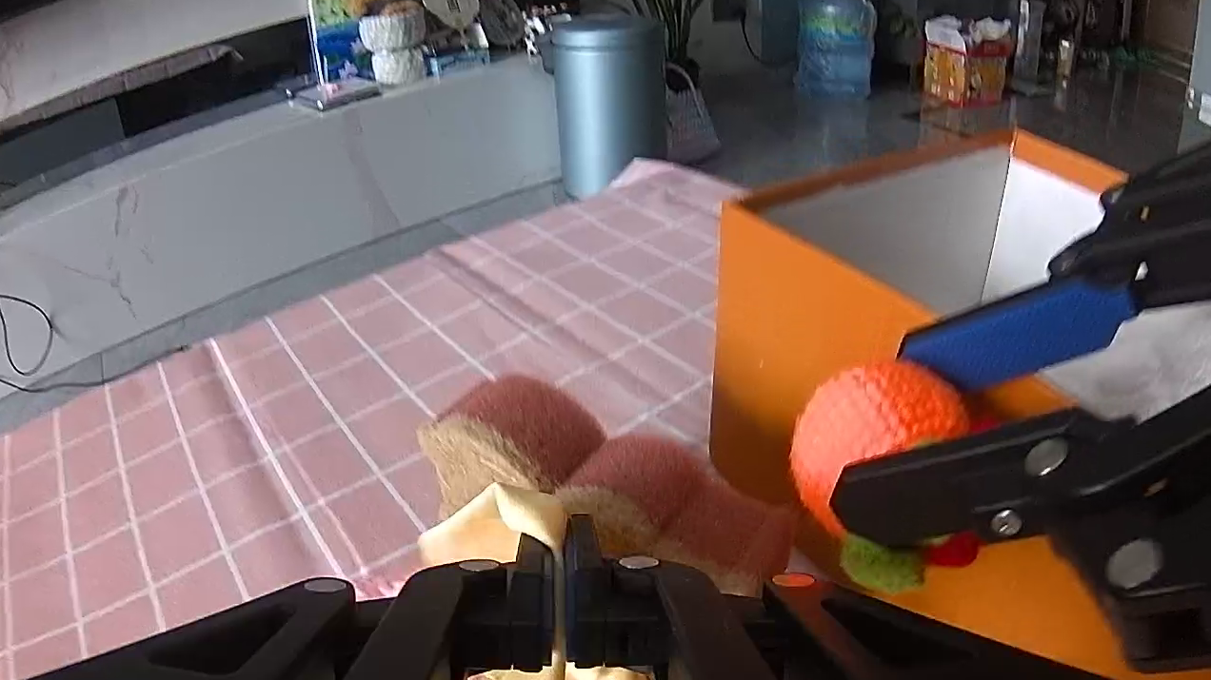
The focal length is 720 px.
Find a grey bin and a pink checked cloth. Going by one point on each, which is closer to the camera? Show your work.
Grey bin: pixel (611, 95), depth ≈ 142.1 cm
Pink checked cloth: pixel (257, 460), depth ≈ 31.4 cm
Comparison: 31.4 < 142.1
Closer to the camera: pink checked cloth
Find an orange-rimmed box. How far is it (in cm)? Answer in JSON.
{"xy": [834, 262], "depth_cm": 19.1}
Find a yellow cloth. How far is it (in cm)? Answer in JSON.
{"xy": [490, 525], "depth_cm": 14.1}
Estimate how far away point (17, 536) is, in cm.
27.3
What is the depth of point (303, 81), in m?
1.48
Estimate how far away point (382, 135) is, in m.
1.39
